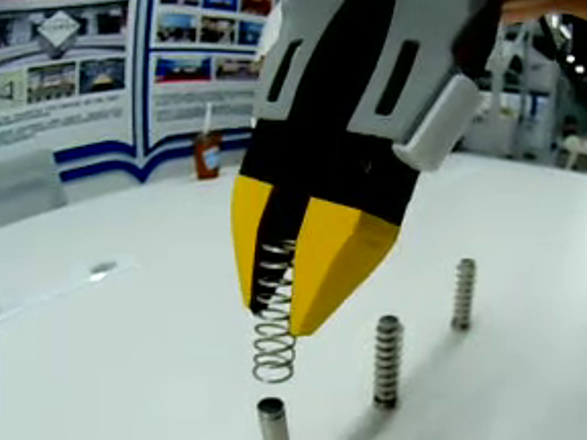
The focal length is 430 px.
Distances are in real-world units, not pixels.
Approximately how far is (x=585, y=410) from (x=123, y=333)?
14.26 inches

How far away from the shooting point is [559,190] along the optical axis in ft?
3.20

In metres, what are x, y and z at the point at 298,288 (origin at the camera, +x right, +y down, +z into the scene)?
(0.001, 0.021, 0.134)

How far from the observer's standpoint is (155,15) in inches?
85.03

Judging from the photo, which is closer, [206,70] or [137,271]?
[137,271]

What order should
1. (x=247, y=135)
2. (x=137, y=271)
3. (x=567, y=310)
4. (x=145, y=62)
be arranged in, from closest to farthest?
(x=567, y=310) → (x=137, y=271) → (x=145, y=62) → (x=247, y=135)

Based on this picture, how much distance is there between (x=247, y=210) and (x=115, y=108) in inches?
90.52

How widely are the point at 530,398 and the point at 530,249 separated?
0.33 meters

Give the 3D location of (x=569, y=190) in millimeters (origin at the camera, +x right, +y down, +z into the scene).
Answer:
(717, -106, 977)

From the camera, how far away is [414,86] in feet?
0.38

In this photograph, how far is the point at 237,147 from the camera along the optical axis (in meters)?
2.77

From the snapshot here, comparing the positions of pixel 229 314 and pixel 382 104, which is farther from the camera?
pixel 229 314

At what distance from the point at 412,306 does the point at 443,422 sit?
6.07 inches

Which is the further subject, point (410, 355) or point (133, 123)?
point (133, 123)

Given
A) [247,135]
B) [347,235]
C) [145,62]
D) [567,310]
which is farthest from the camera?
[247,135]

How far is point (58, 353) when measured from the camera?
0.32 meters

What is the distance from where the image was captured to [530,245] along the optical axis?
520mm

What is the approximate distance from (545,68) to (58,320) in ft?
12.89

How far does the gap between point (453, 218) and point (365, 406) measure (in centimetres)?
49.0

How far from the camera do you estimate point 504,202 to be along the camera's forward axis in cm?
79.2

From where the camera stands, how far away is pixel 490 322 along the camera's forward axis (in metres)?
0.32

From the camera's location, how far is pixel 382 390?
9.01 inches

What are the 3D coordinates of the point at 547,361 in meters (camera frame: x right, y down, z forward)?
(0.183, 0.100, 0.262)
